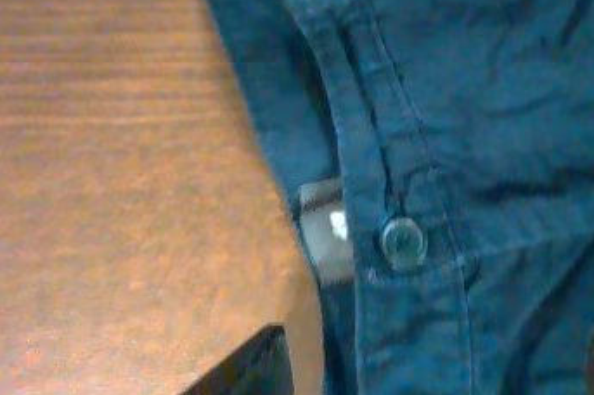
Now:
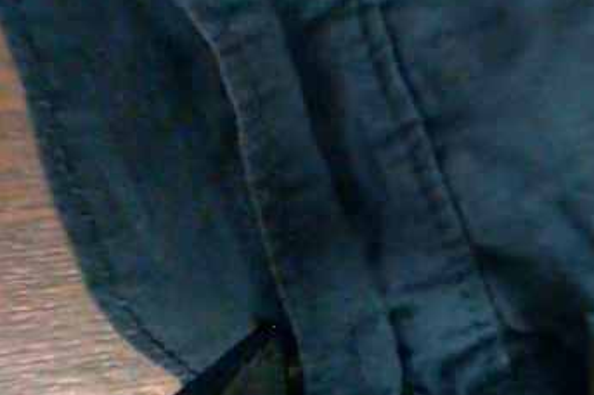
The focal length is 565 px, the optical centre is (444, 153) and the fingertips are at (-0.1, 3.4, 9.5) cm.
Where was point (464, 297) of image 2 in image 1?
[413, 144]
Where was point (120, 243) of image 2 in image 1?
[275, 131]
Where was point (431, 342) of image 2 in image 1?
[398, 165]
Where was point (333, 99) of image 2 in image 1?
[356, 55]
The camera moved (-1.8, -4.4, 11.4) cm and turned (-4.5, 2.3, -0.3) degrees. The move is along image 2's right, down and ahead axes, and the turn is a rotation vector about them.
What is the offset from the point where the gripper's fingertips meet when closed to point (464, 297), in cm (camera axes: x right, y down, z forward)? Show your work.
In image 1: (413, 144)
Lens distortion: small
With the camera's turn undone = (413, 144) rotated by (4.5, -2.3, 0.3) degrees = (390, 99)
Shift in y = 99 - 297 = -198 px
Pixels from centre = 99 - 153 = -54 px
Depth = (focal length × move down - pixels from centre × move ahead) / shift = (565 × (-4.4) - (-54) × 11.4) / (-198) = (-2486 - (-615.6)) / (-198) = -1870.4 / (-198) = 9.4 cm
Right of the camera = (x - centre x) × depth / focal length = (464 - 444) × 9.4 / 565 = 0.3 cm
Down from the camera = (y - centre y) × depth / focal length = (297 - 153) × 9.4 / 565 = 2.4 cm
From the fingertips = (right, down, depth) - fingertips = (0.3, 2.4, 9.4) - (-0.1, 3.4, 9.5) = (0.4, -1.0, -0.1) cm
Between the fingers? yes
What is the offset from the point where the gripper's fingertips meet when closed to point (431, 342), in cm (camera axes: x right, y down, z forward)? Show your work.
In image 1: (398, 165)
Lens distortion: small
With the camera's turn undone = (398, 165) rotated by (4.5, -2.3, 0.3) degrees = (375, 120)
Shift in y = 120 - 342 = -222 px
Pixels from centre = 120 - 153 = -33 px
Depth = (focal length × move down - pixels from centre × move ahead) / shift = (565 × (-4.4) - (-33) × 11.4) / (-222) = (-2486 - (-376.2)) / (-222) = -2109.8 / (-222) = 9.5 cm
Right of the camera = (x - centre x) × depth / focal length = (431 - 444) × 9.5 / 565 = -0.2 cm
Down from the camera = (y - centre y) × depth / focal length = (342 - 153) × 9.5 / 565 = 3.2 cm
From the fingertips = (right, down, depth) - fingertips = (-0.2, 3.2, 9.5) - (-0.1, 3.4, 9.5) = (-0.1, -0.2, 0.0) cm
Between the fingers? yes
